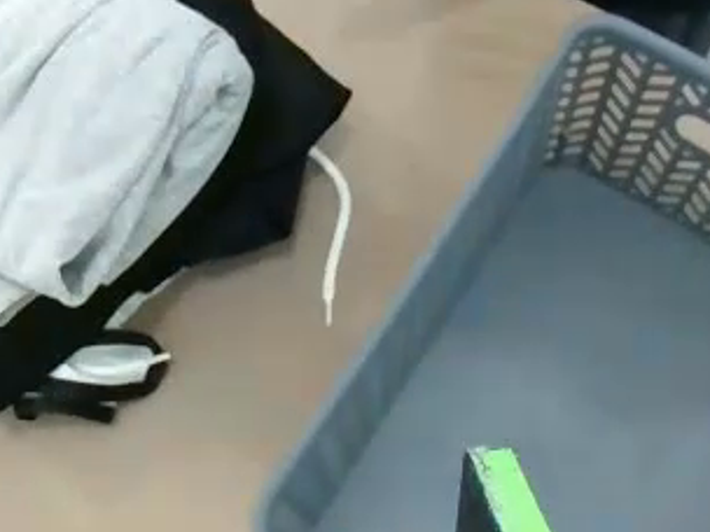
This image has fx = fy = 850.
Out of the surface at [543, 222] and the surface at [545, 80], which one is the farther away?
The surface at [543, 222].

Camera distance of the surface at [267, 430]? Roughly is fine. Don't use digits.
Four hundred forty-seven millimetres.

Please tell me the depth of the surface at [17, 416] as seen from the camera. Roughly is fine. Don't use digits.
Four hundred thirty-two millimetres.

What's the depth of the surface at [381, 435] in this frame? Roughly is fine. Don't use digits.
Four hundred forty-one millimetres.

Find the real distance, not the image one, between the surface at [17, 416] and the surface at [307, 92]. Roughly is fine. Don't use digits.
Two hundred forty millimetres.

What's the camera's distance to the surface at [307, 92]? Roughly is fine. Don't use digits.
Four hundred sixty-three millimetres.

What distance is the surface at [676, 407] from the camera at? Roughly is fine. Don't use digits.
Four hundred forty-five millimetres.

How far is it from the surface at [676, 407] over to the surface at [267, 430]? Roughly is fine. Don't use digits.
Two hundred twenty-five millimetres.

